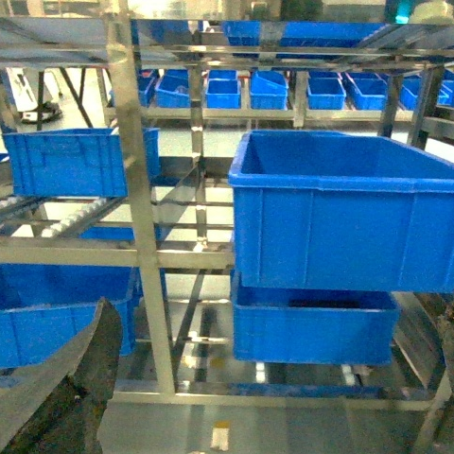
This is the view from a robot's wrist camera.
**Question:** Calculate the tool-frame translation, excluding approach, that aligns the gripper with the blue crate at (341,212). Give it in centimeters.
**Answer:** 11.9 centimeters right / 16.2 centimeters down.

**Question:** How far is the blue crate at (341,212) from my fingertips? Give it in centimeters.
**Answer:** 42.8 centimeters.

